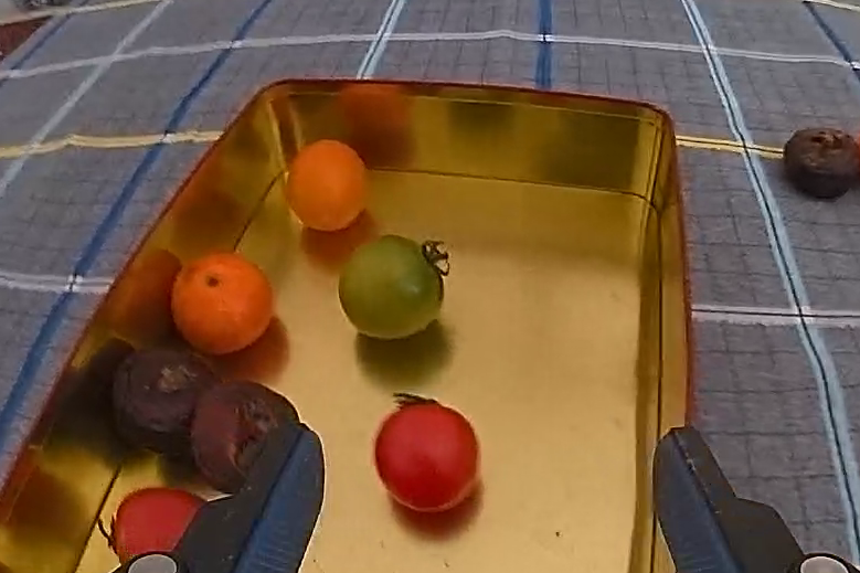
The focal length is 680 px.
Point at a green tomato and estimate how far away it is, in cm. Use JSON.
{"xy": [392, 282], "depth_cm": 22.4}
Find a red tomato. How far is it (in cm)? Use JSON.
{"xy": [423, 451], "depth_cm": 18.3}
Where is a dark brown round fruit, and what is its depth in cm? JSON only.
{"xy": [821, 157], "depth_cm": 28.7}
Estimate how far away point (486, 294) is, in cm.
25.8
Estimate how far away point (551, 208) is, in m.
0.290
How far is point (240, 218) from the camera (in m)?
0.274
